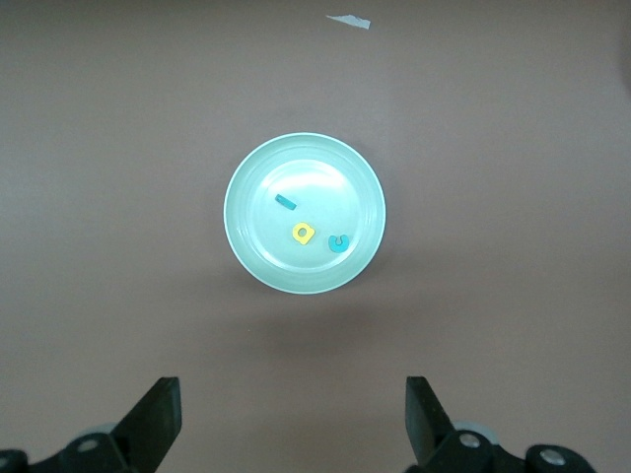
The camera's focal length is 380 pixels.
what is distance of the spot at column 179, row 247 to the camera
19.6 inches.
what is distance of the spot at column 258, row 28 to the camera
18.5 inches.
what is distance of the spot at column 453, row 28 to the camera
18.4 inches.
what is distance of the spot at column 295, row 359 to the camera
20.1 inches.
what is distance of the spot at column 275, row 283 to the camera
18.9 inches.
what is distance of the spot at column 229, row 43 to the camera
18.5 inches.
